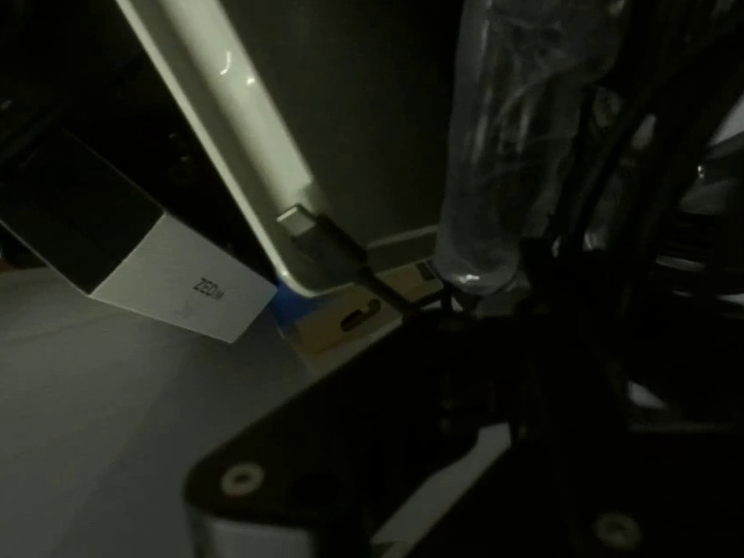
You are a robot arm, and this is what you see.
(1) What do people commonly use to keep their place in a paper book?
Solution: A bookmark
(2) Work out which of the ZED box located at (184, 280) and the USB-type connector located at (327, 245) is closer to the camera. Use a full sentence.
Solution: Of the ZED box located at (184, 280) and the USB-type connector located at (327, 245), the one in front from the camera's view is the USB-type connector.
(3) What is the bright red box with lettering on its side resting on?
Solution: The box with lettering isn't bright red; its lettered side is white or light grey, and it rests on a grey surface.
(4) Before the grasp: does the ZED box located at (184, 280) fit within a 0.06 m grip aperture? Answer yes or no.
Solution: yes
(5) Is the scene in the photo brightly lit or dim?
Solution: The scene is dim.
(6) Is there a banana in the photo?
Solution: No, there isn't.
